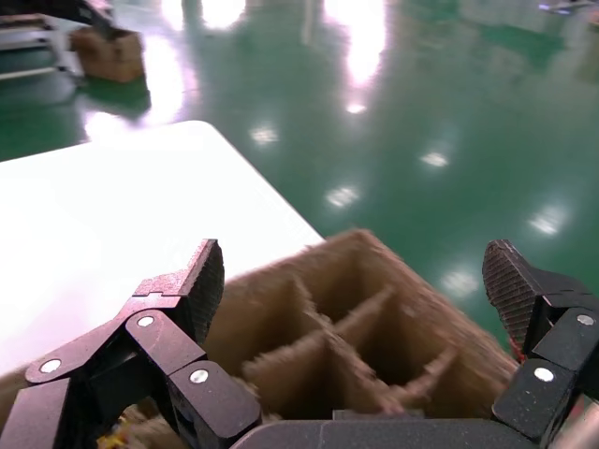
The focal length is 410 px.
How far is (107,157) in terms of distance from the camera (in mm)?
1020

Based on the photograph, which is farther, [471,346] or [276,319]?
[276,319]

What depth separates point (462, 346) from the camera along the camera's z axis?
1.193 ft

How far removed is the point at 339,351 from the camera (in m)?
0.37

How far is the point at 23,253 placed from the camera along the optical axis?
77.7cm

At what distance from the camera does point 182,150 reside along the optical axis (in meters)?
1.07

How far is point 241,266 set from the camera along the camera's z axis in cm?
78.5

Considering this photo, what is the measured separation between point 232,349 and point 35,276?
1.612 feet

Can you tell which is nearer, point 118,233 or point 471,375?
point 471,375

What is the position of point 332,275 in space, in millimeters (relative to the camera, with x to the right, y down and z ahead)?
(39, 59, 469)

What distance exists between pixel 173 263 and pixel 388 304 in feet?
1.58

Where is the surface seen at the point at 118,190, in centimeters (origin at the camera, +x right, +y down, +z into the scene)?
(-40.2, -7.6, 93.4)

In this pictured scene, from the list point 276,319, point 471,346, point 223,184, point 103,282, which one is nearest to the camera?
point 471,346

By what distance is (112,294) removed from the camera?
28.40 inches

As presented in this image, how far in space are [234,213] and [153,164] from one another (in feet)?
0.90

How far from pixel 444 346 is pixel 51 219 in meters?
0.80

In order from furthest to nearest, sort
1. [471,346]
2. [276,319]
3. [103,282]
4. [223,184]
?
[223,184], [103,282], [276,319], [471,346]

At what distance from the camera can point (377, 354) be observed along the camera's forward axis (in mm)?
466

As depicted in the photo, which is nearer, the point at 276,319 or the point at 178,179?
the point at 276,319

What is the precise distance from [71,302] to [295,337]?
445mm

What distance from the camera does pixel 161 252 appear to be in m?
0.80

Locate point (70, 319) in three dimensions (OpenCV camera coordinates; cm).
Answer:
(-36.9, 15.4, 67.8)

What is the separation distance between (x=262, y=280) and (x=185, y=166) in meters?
0.68
